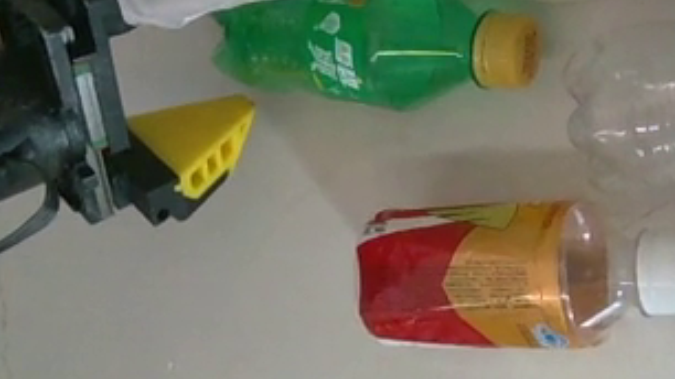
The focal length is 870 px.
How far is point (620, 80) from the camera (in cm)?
30.2
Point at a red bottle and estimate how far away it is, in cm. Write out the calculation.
Position in the image: (488, 276)
Endpoints: (528, 203), (528, 347)
Size in pixels = 347 - 203 = 144 px
True size ≈ 5.4 cm
Depth = focal length · true size / size in pixels = 870 · 5.4 / 144 = 32.6 cm
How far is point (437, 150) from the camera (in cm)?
40.6
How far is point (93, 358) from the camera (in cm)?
53.2
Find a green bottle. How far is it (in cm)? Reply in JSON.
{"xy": [356, 40], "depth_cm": 36.1}
